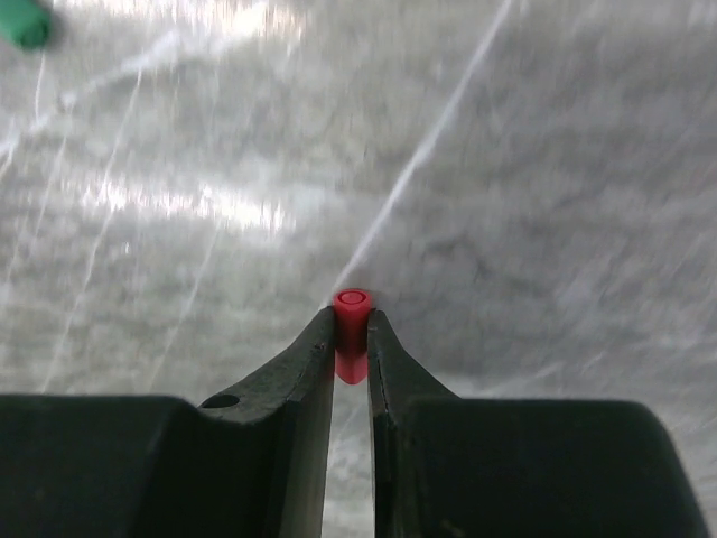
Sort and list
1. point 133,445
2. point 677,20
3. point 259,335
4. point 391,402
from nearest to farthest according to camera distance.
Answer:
point 133,445 → point 391,402 → point 677,20 → point 259,335

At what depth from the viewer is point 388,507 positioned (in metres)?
0.06

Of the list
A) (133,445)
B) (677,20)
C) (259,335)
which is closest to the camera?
(133,445)

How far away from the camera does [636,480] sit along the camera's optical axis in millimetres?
31

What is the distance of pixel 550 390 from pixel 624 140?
0.295ft

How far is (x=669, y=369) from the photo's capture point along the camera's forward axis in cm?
15.7

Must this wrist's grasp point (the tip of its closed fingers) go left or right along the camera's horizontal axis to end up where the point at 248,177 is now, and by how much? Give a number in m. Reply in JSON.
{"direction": "left", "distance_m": 0.031}

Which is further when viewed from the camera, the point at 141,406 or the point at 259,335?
the point at 259,335

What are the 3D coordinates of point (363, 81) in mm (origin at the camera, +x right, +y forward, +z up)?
(-1, 122, 52)

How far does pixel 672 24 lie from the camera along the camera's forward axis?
0.11m

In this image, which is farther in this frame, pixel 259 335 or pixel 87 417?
pixel 259 335

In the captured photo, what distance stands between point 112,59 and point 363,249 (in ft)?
0.29

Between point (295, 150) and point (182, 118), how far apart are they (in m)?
0.03

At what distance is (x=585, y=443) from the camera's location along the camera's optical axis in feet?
0.11

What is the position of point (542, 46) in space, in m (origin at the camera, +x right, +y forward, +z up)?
(0.047, 0.117, 0.059)

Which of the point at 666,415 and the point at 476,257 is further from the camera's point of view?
the point at 666,415

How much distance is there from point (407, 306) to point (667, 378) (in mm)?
99

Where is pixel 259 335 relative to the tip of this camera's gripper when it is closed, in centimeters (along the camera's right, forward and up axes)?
(-3.3, 0.7, -0.6)

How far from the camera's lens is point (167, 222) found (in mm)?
141

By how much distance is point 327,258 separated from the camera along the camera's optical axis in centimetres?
14.4

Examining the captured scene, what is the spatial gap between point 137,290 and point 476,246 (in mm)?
116

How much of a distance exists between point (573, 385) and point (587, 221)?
6.3 centimetres

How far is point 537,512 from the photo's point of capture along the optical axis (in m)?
0.03

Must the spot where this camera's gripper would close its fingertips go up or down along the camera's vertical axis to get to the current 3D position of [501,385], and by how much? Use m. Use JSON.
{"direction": "down", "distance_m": 0.025}

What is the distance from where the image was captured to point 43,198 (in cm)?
13.9

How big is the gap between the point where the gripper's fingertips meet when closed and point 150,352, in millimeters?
76

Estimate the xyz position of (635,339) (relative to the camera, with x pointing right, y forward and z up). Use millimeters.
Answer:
(94, 152, -25)
